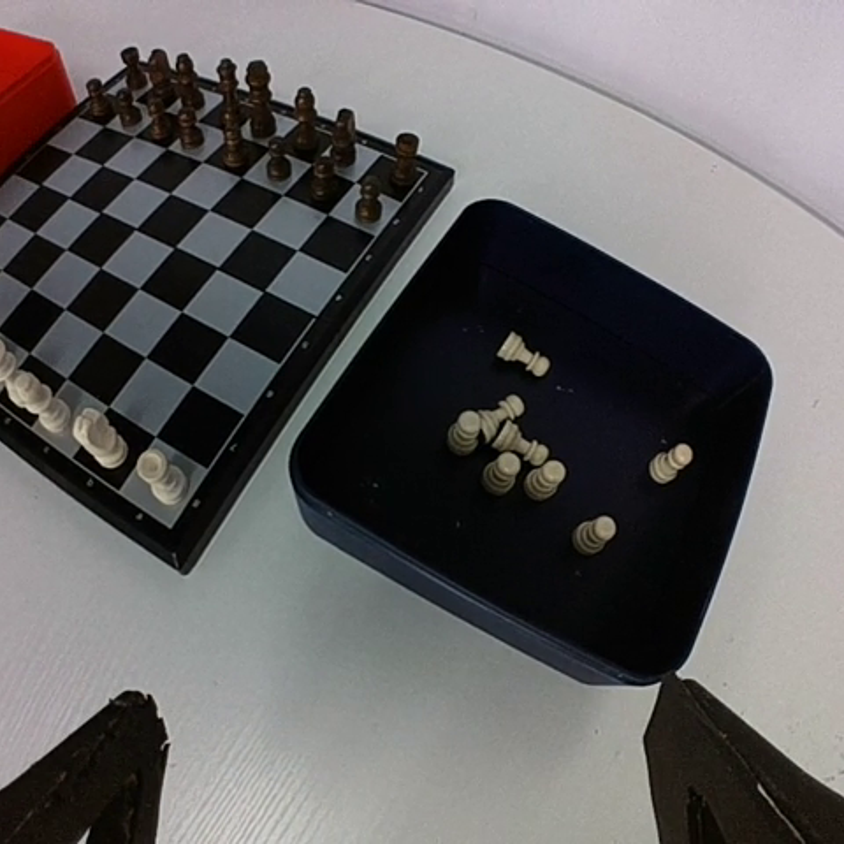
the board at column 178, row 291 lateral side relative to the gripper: Left
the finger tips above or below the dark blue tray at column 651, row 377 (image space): Below
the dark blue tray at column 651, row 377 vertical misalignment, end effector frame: 3.4 centimetres down
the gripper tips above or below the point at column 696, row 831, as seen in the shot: Above
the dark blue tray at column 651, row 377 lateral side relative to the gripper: Right
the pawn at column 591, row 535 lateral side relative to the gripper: Right
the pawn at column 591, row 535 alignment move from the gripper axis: 8.7 centimetres right and 7.8 centimetres down
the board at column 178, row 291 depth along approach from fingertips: 24.5 centimetres
